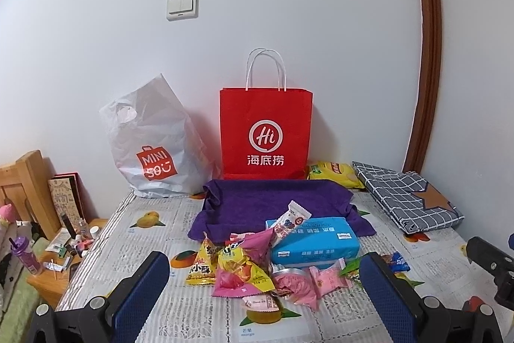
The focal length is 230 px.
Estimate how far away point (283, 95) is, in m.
0.521
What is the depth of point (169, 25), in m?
0.476
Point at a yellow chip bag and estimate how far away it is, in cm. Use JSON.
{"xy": [342, 174], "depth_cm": 66.6}
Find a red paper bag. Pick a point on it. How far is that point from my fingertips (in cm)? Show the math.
Where the fingertips would meet: at (264, 247), depth ≈ 13.1 cm
Red paper bag: at (265, 123), depth ≈ 55.5 cm
Ahead = object depth - fingertip depth = 55.5 - 13.1 = 42.4 cm
Right of the fingertips ≈ 0.3 cm
Down from the fingertips ≈ -19.4 cm
Straight-line distance = sqrt(ahead^2 + right^2 + down^2) = sqrt(42.4^2 + 0.3^2 + (-19.4)^2) = 46.6 cm
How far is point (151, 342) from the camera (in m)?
0.232
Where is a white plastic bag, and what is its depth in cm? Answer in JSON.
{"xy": [157, 149], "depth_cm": 50.3}
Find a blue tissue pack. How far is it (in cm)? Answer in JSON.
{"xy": [317, 243], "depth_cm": 35.9}
